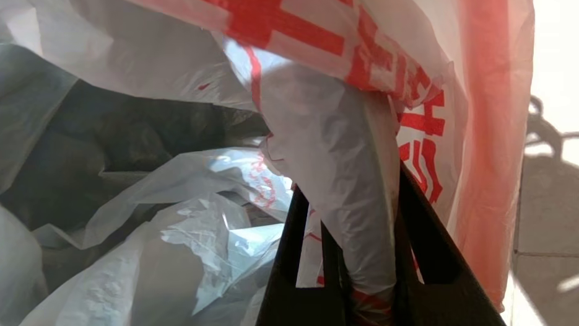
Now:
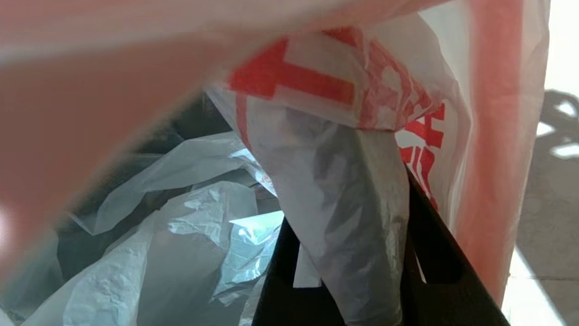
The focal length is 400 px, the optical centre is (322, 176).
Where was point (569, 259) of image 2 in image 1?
[575, 236]
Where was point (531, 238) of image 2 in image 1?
[540, 215]
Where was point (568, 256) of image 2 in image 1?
[575, 233]
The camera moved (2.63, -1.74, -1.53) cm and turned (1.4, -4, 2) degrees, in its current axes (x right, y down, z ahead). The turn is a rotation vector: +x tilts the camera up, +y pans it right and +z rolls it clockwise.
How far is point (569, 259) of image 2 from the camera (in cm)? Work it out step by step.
Match in image 1: (575, 236)
Lens distortion: small
With the camera's turn undone = (575, 236) rotated by (-1.4, 4, -2) degrees = (619, 239)
Shift in x = 619 - 569 = 50 px
Pixels from centre = 619 - 322 = 297 px
Depth = (focal length * move right - pixels from centre * move ahead) / shift = (400 * 2.63 - 297 * (-1.53)) / 50 = (1052 - (-454.41)) / 50 = 1506.41 / 50 = 30.1 cm
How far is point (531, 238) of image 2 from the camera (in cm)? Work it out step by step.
Match in image 1: (540, 215)
Lens distortion: small
With the camera's turn undone = (540, 215) rotated by (-1.4, 4, -2) degrees = (580, 218)
Shift in x = 580 - 531 = 49 px
Pixels from centre = 580 - 322 = 258 px
Depth = (focal length * move right - pixels from centre * move ahead) / shift = (400 * 2.63 - 258 * (-1.53)) / 49 = (1052 - (-394.74)) / 49 = 1446.74 / 49 = 29.5 cm
